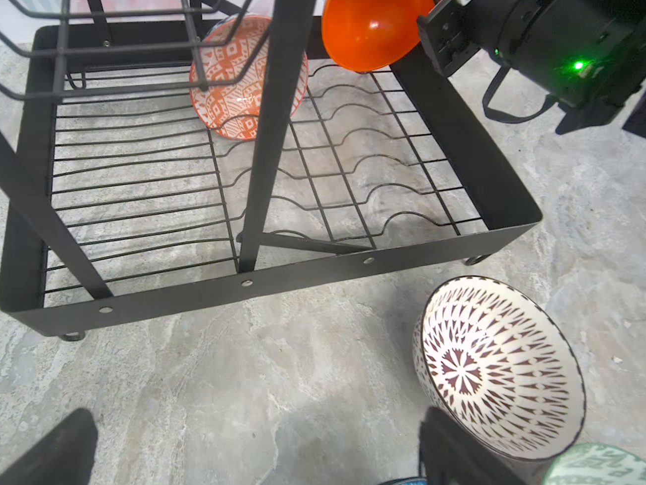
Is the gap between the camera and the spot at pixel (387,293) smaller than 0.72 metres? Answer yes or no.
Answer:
yes
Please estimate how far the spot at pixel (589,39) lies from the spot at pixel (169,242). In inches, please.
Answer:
12.5 inches
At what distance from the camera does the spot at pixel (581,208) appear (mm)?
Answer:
451 millimetres
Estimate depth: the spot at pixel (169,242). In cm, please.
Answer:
28.7 centimetres
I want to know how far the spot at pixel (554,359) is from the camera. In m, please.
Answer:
0.286 metres
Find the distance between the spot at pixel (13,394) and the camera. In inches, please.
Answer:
8.0 inches
